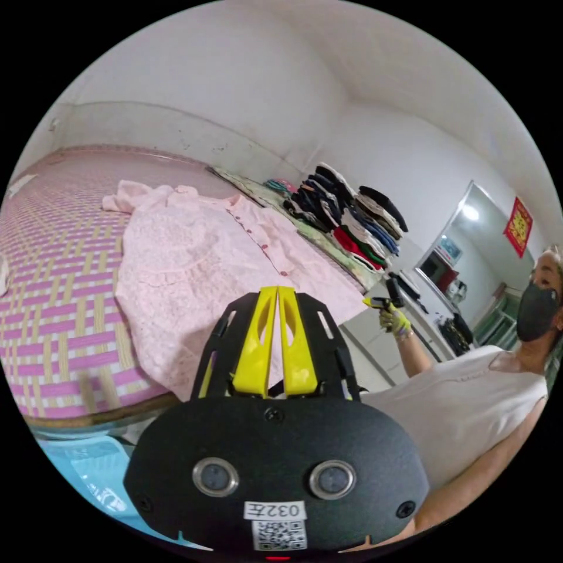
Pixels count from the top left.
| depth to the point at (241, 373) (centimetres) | 7 |
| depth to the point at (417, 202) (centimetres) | 147 |
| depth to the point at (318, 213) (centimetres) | 107 |
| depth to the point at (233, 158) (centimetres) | 148 |
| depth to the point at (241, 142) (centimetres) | 138 |
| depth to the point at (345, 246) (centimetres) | 88 |
